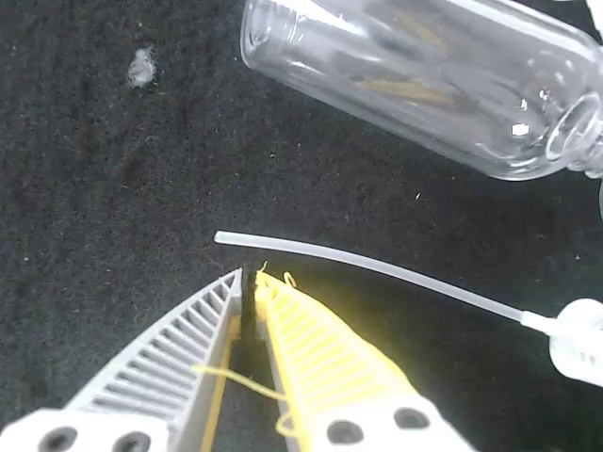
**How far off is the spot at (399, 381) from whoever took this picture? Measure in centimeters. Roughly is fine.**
8cm from the camera.

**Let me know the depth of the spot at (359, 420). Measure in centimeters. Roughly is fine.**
Approximately 7cm.

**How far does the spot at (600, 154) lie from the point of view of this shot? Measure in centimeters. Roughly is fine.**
Its depth is about 11cm.

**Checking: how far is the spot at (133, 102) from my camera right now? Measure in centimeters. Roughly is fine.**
Looks like 15cm.

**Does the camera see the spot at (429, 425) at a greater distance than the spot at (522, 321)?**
no

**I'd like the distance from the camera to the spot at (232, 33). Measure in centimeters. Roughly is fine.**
That's 15cm.

